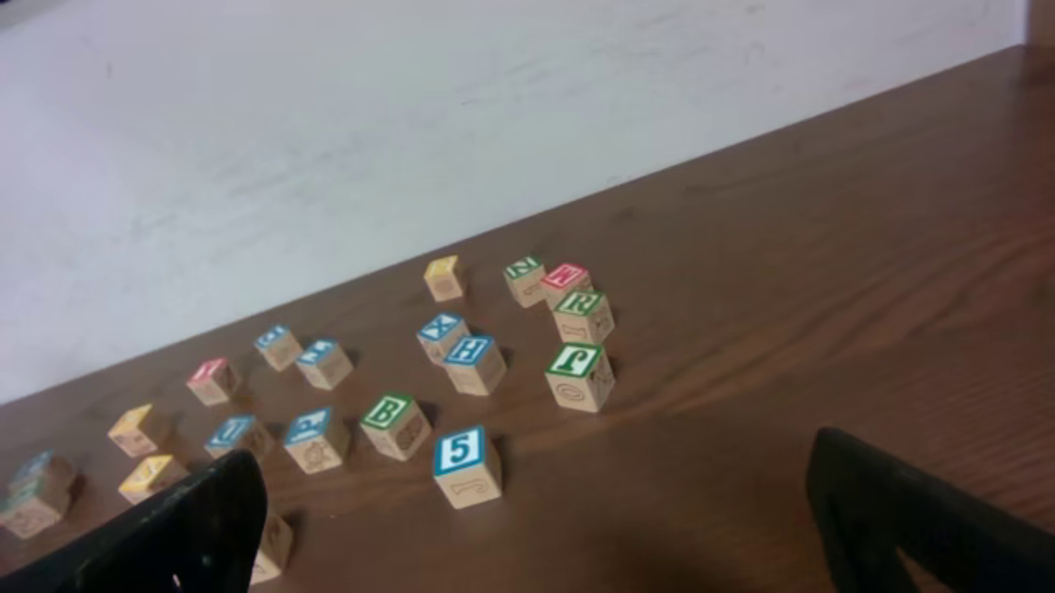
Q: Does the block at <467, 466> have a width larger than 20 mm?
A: yes
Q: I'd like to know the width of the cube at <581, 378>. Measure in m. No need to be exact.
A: About 0.04 m across.
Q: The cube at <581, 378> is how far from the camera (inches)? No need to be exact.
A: It's roughly 13 in from the lens.
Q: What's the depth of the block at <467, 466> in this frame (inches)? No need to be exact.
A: About 11 in from the camera.
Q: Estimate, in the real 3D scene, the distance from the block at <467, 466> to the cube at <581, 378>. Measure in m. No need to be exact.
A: Close to 0.08 m.
